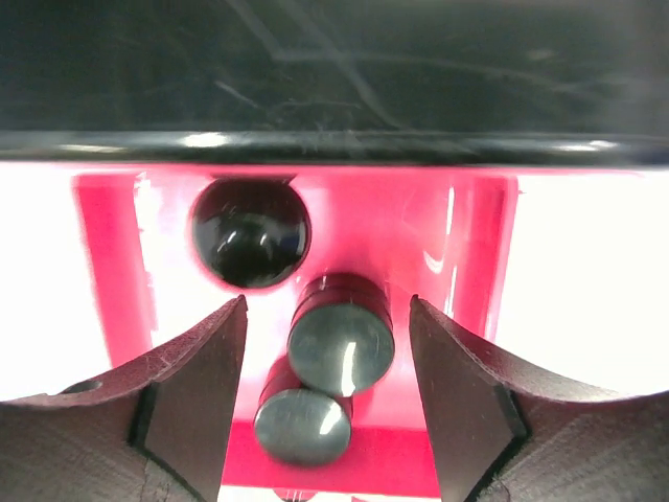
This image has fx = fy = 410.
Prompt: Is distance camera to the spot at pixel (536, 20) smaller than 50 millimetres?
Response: No

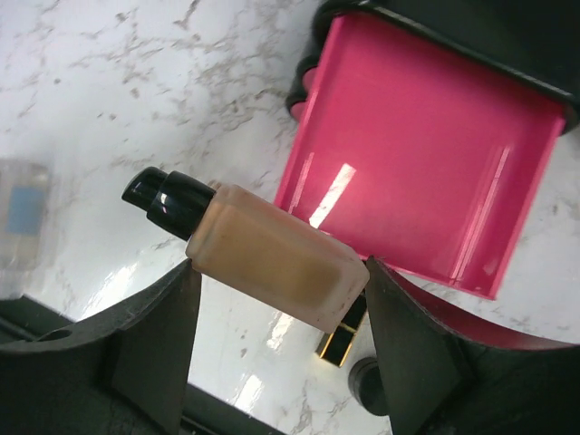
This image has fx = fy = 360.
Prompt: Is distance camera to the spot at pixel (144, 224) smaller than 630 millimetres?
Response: Yes

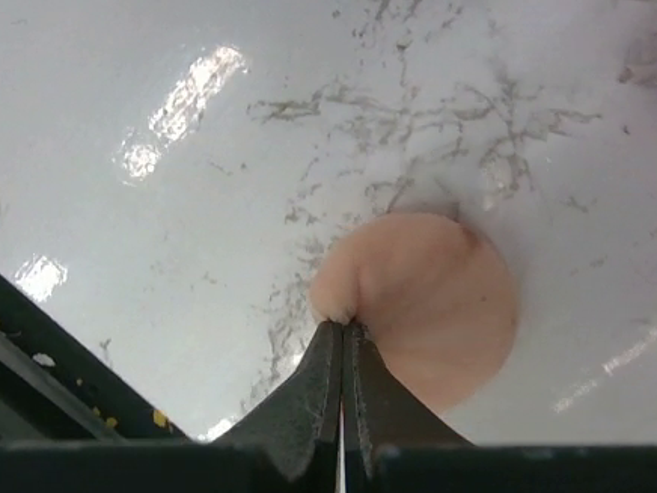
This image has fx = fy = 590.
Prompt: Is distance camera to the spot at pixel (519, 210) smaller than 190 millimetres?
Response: Yes

